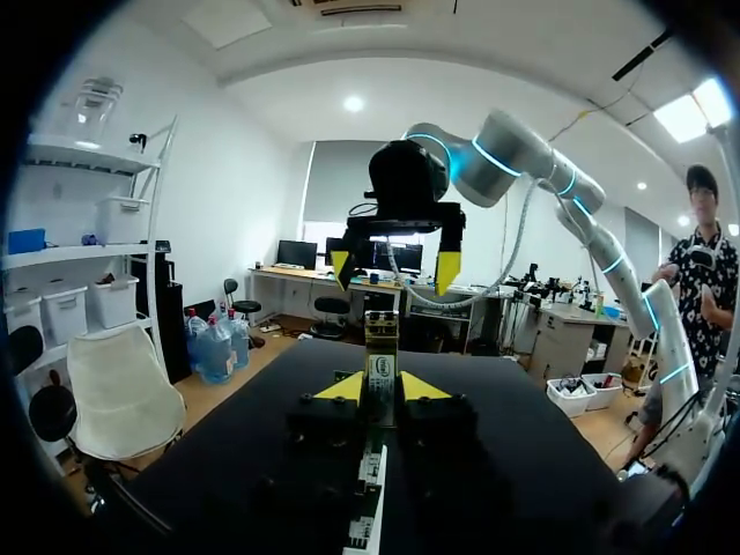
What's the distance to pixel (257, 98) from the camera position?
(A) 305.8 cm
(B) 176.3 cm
(B) 176.3 cm
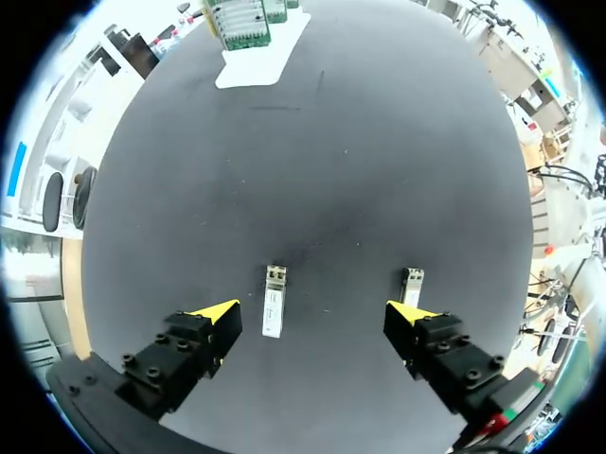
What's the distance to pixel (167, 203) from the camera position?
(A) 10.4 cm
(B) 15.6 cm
(B) 15.6 cm
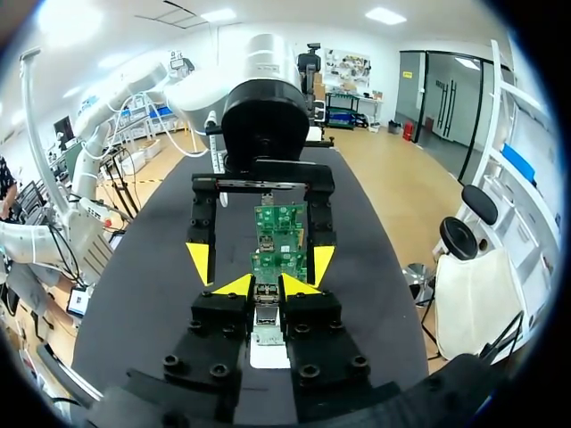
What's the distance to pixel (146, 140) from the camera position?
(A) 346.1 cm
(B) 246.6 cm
(A) 346.1 cm
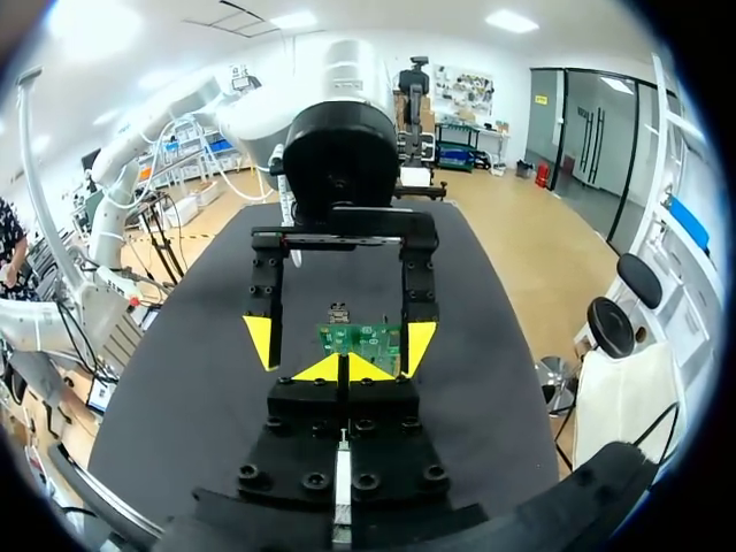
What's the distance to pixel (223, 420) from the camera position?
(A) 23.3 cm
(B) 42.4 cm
(A) 23.3 cm
